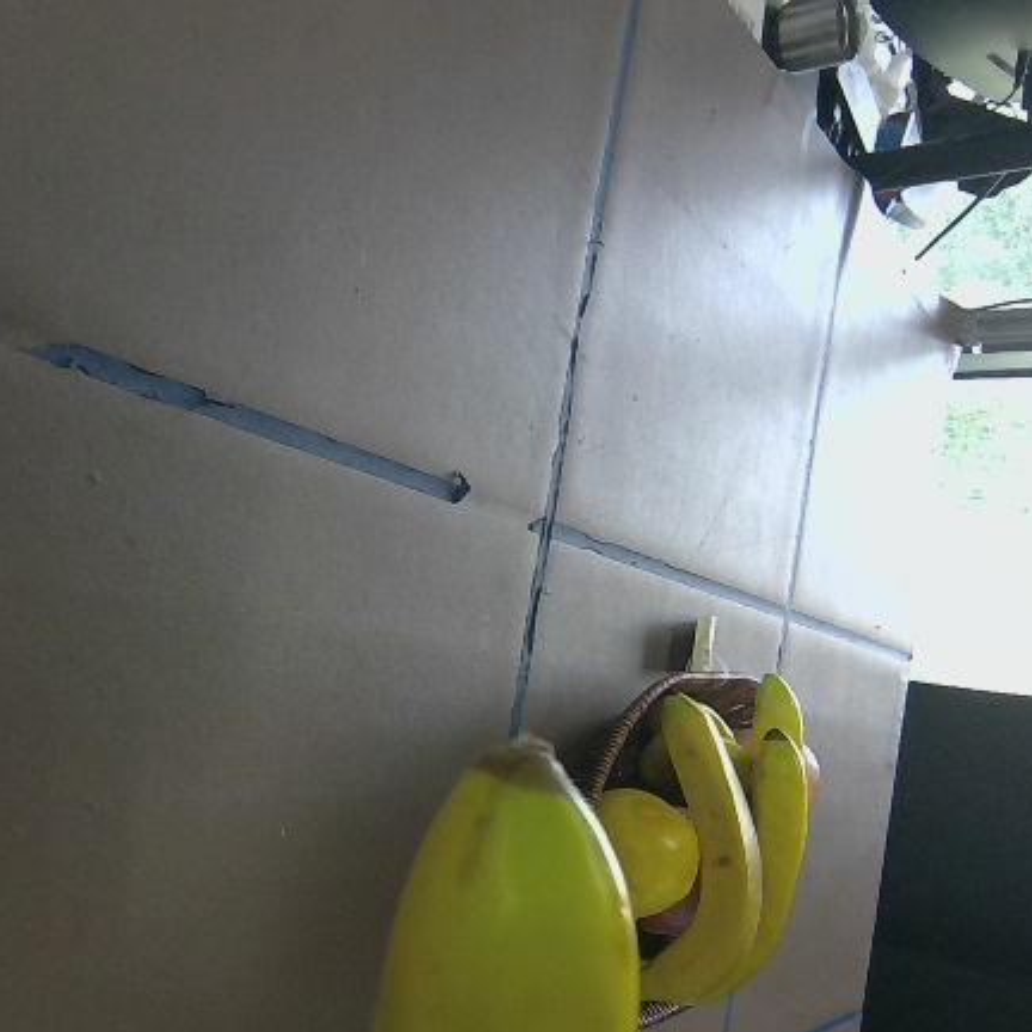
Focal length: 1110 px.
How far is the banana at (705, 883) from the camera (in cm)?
66.2
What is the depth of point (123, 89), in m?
0.41
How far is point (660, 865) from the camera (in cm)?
64.1
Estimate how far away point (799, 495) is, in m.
0.96
